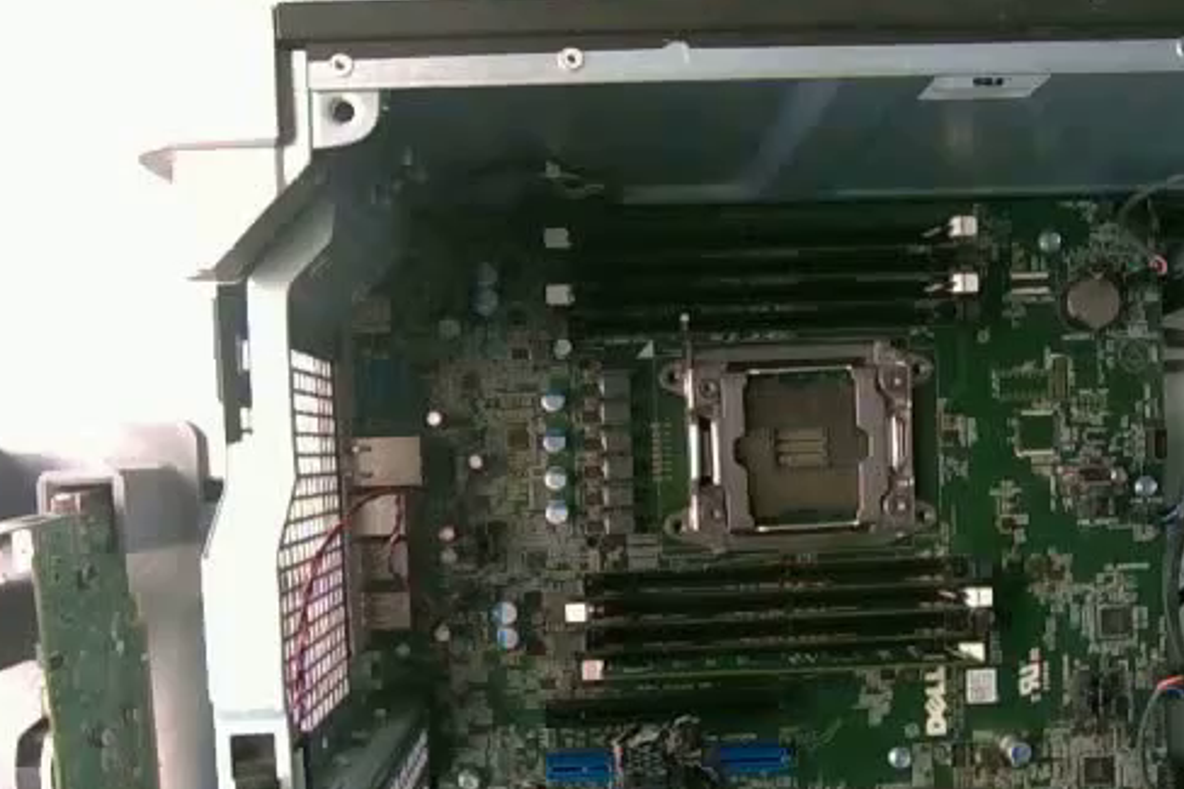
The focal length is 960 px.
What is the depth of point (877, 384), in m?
0.356
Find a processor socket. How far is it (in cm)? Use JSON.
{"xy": [799, 428], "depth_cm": 35.7}
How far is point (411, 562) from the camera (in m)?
0.347
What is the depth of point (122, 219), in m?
0.368
